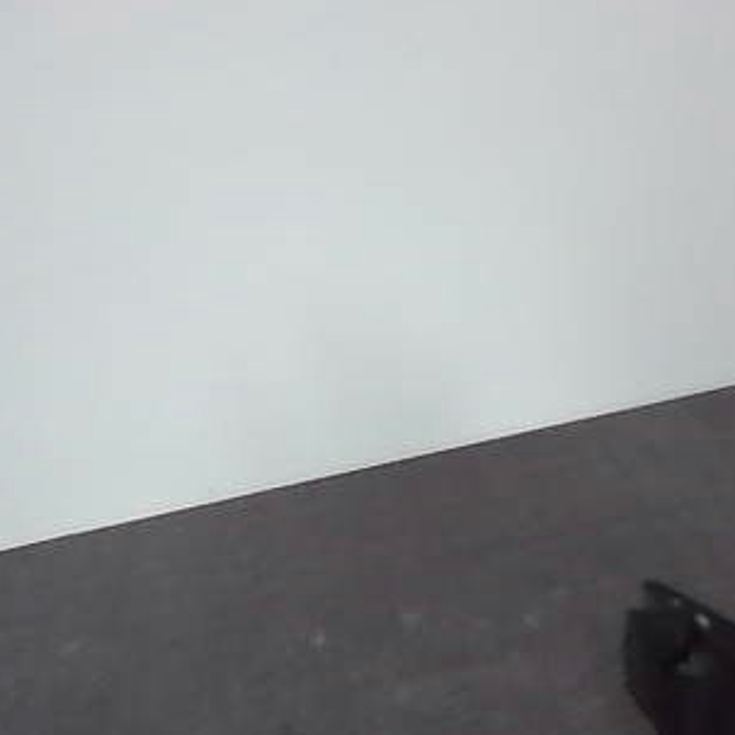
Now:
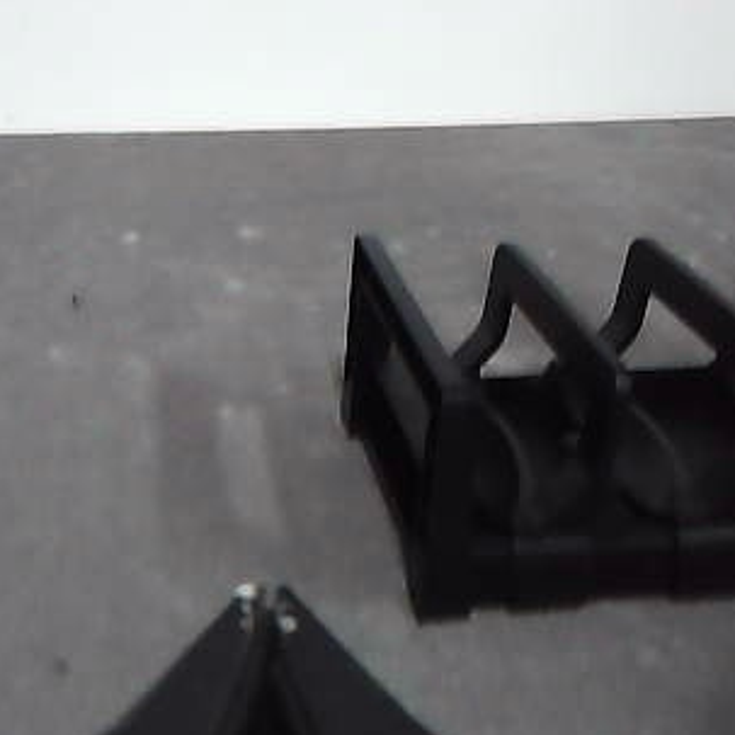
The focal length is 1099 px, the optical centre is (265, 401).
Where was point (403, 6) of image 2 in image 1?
[510, 346]
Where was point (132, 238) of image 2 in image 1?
[320, 641]
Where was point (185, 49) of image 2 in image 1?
[337, 415]
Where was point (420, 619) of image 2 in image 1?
out of view
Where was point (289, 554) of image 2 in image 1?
out of view
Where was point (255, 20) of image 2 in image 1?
[389, 383]
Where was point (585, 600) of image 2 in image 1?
out of view
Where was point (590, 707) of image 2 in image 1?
out of view
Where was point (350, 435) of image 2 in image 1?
out of view
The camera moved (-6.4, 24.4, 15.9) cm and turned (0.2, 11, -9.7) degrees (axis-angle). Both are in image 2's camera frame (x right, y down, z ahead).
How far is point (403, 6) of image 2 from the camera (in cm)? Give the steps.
Match in image 1: (510, 346)
Lens distortion: small
Without the rotation = (510, 346) rotated by (-0.2, -11, 9.7) degrees = (301, 375)
Disparity in y = 375 − 6 = 369 px
Pixels from centre = 375 − 401 = -26 px
Depth = (focal length × move down − pixels from centre × move ahead) / disparity = (1099 × 24.4 − (-26) × 15.9) / 369 = (26815.6 − (-413.4)) / 369 = 27229 / 369 = 73.8 cm
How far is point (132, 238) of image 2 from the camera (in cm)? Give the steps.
Match in image 1: (320, 641)
Lens distortion: small
Without the rotation = (320, 641) rotated by (-0.2, -11, 9.7) degrees = (66, 636)
Disparity in y = 636 − 238 = 398 px
Pixels from centre = 636 − 401 = 235 px
Depth = (focal length × move down − pixels from centre × move ahead) / disparity = (1099 × 24.4 − 235 × 15.9) / 398 = (26815.6 − 3736.5) / 398 = 23079.1 / 398 = 58.0 cm
